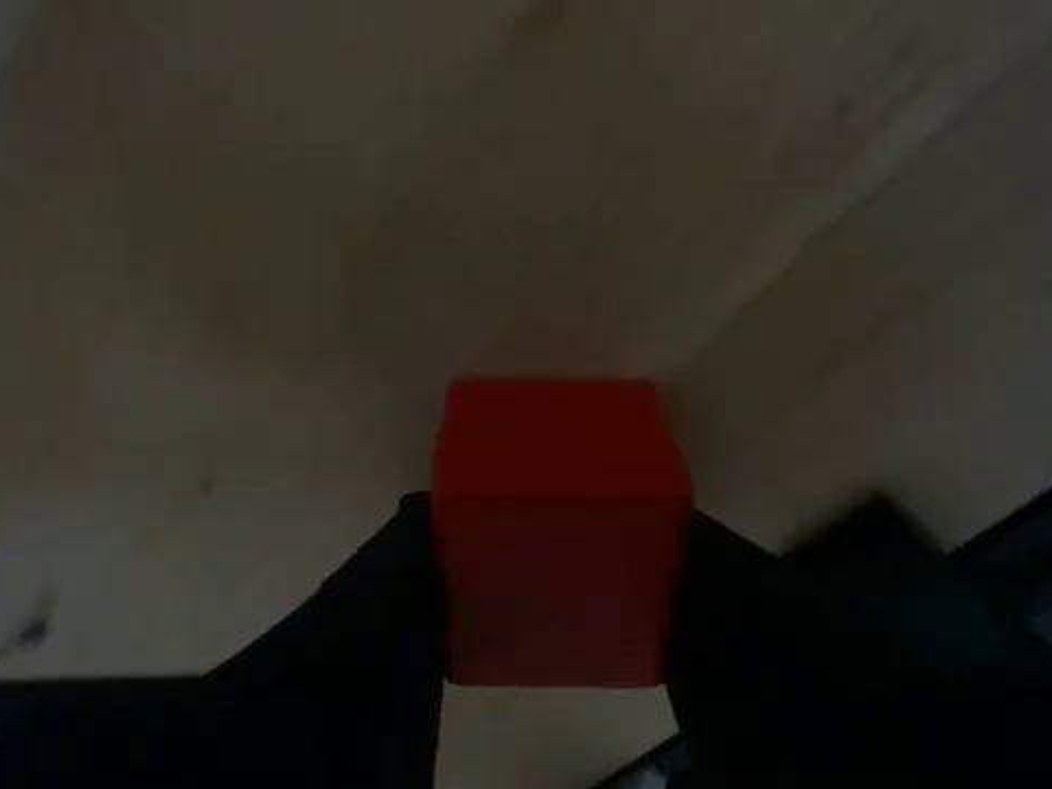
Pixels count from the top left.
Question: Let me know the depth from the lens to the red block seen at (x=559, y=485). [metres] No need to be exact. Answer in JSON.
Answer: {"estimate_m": 0.09}

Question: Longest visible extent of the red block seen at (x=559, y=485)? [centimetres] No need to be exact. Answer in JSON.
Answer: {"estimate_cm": 4}

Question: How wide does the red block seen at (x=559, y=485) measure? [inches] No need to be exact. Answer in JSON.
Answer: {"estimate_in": 1}

